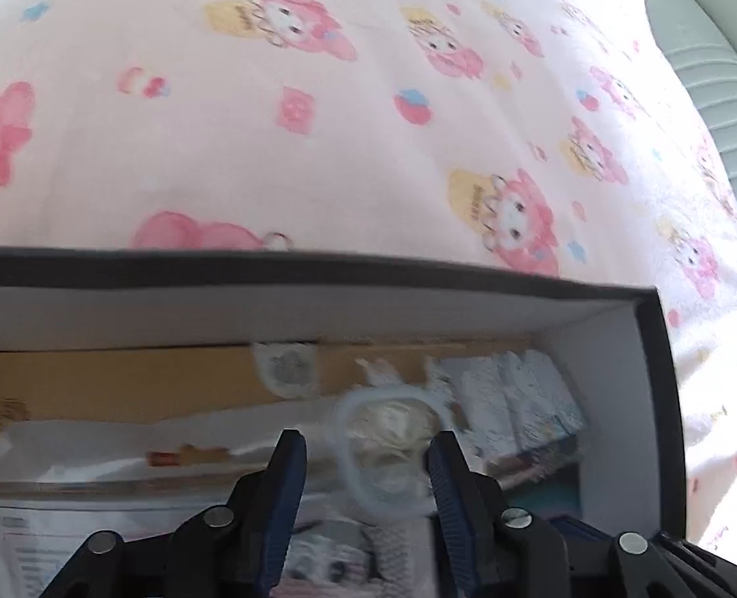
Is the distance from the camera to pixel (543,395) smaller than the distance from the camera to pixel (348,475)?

No

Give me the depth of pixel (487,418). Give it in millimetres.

158 mm

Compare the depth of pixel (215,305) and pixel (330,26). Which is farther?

Pixel (330,26)

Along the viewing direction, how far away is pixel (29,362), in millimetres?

102 mm

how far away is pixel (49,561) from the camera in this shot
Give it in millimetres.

73 mm

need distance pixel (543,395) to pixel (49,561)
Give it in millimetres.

217 mm

